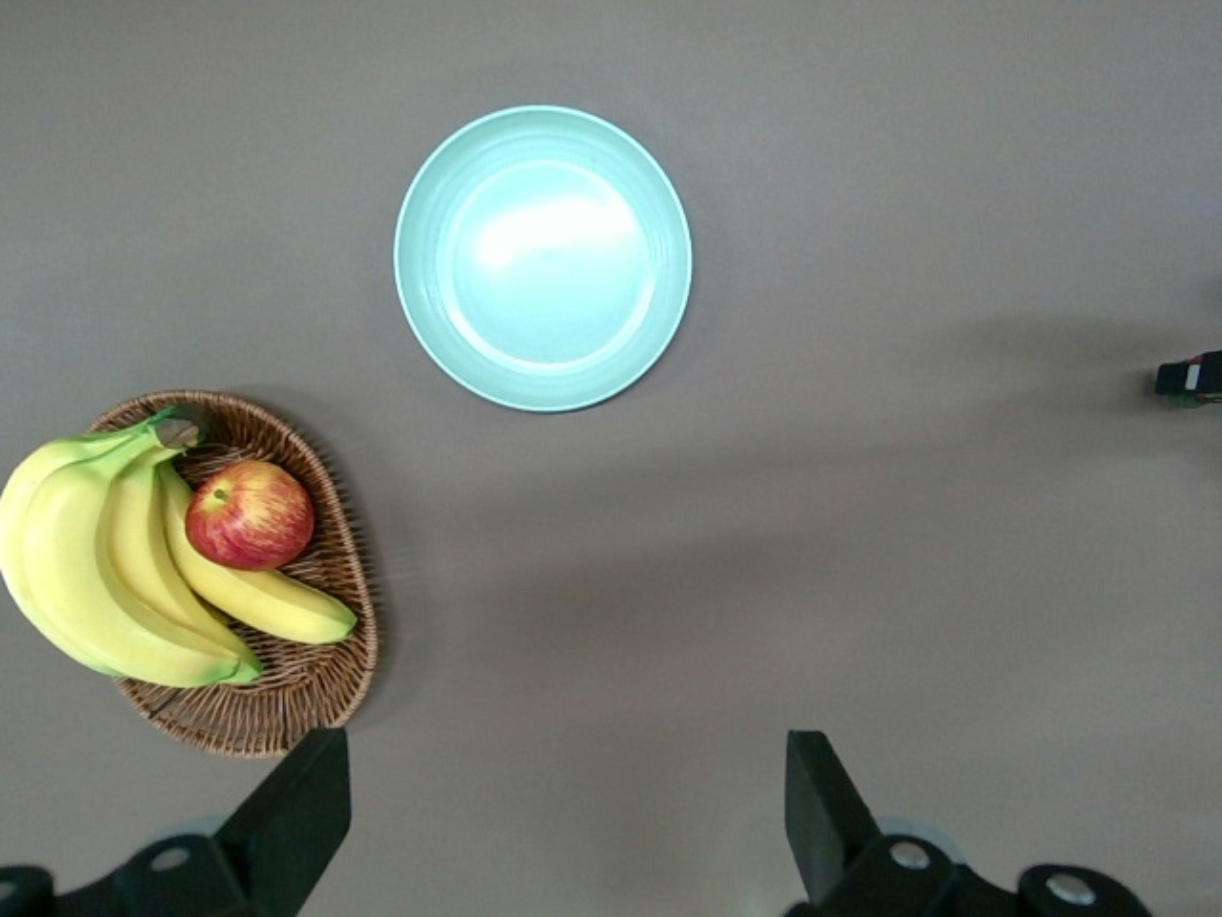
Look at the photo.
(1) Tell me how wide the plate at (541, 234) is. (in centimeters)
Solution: Best guess: 19.7 centimetres.
